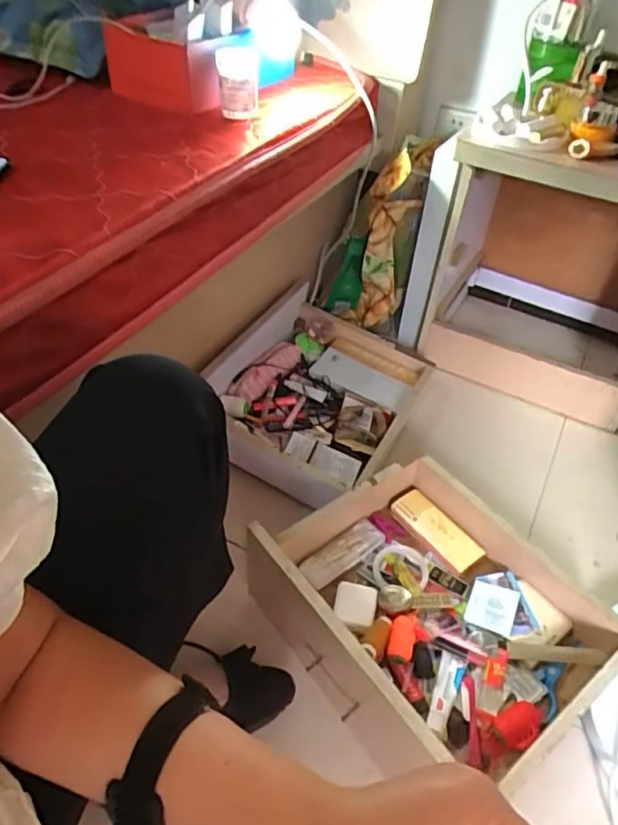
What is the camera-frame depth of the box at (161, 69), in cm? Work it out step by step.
Edge pixels: (106, 61), (218, 81)
True size parallel to the image plane ≈ 16.9 cm
Apparent size = √((218 - 106)² + (81 - 61)²) = 114 px
Focal length ≈ 570 px
Distance from the camera = focal length · true size / apparent size = 570 · 16.9 / 114 = 84.5 cm
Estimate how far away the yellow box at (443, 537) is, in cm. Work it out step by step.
Edge pixels: (397, 497), (474, 565)
True size parallel to the image plane ≈ 15.1 cm
Apparent size = √((474 - 397)² + (565 - 497)²) = 103 px
Distance from the camera = focal length · true size / apparent size = 570 · 15.1 / 103 = 83.6 cm
